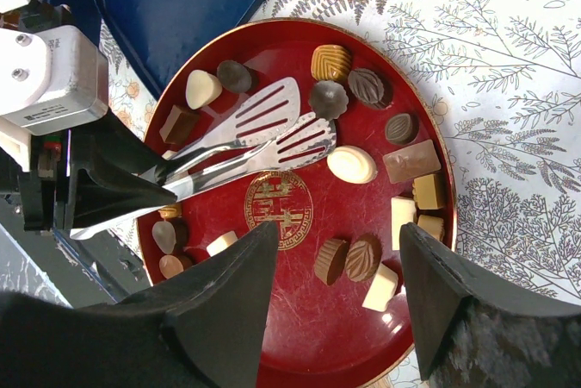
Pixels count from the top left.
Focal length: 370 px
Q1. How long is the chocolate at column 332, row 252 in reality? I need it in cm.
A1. 3.3

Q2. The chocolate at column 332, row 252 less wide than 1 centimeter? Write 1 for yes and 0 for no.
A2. 0

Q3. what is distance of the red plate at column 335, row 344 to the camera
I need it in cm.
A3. 29.9

